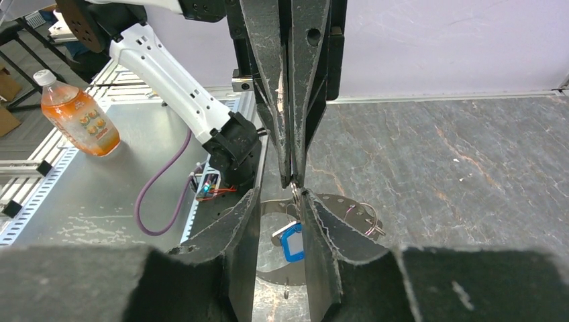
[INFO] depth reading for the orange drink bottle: 57 cm
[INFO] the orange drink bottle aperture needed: 9 cm
